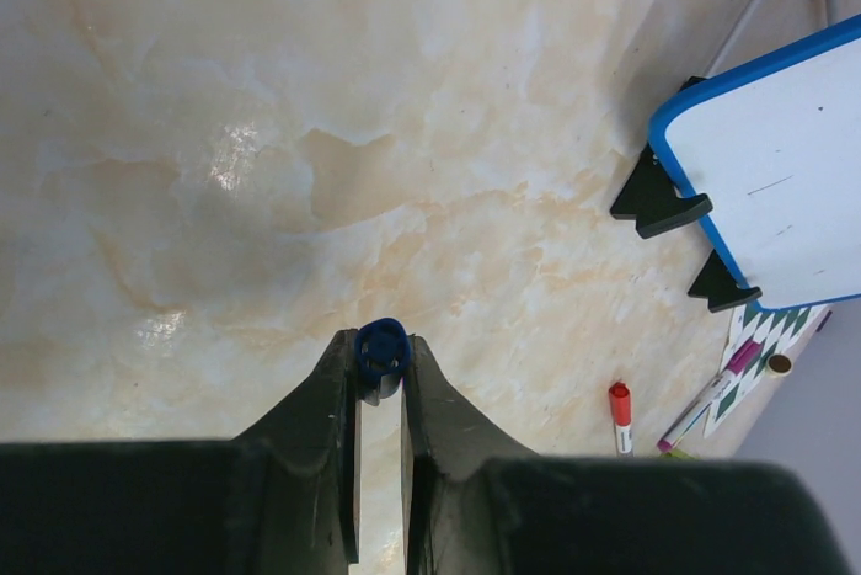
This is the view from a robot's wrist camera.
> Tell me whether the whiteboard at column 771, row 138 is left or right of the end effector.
Right
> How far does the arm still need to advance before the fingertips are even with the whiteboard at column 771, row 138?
Roughly 9.4cm
